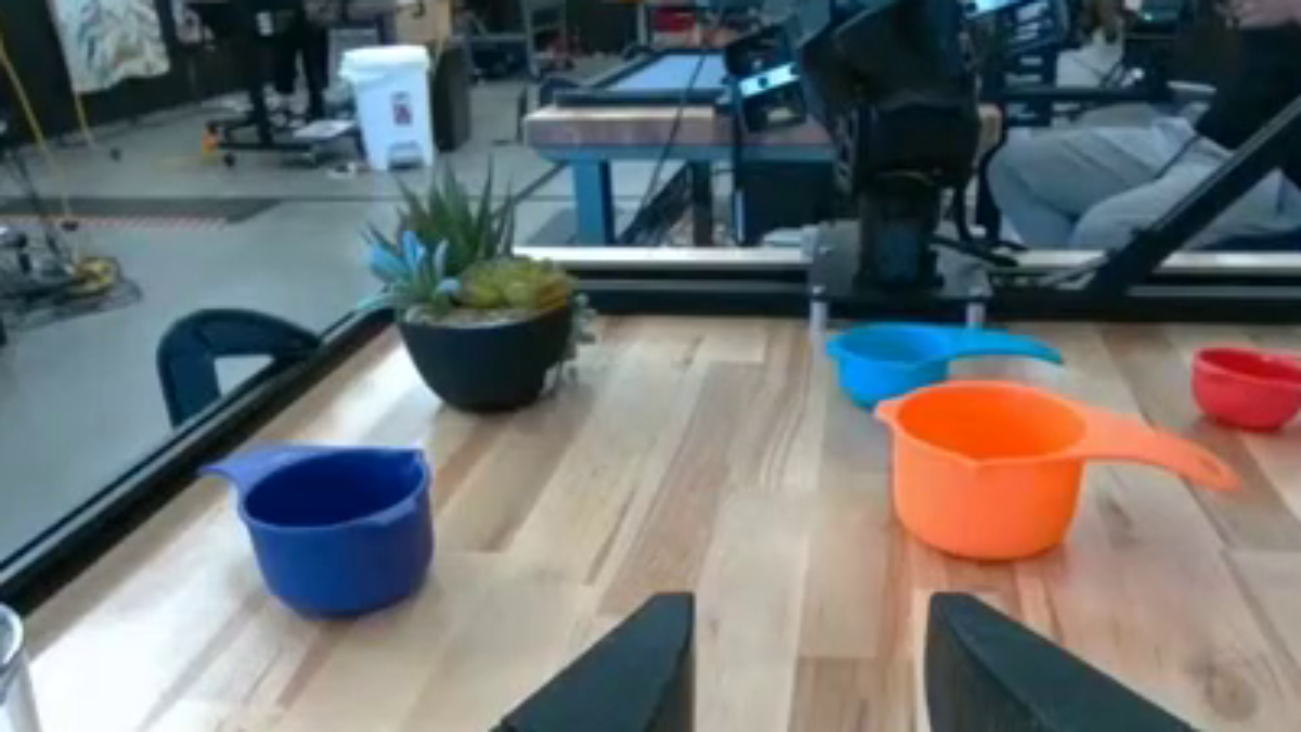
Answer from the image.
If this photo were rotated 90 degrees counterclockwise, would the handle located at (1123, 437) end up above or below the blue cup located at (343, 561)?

above

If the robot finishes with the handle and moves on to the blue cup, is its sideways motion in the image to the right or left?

left

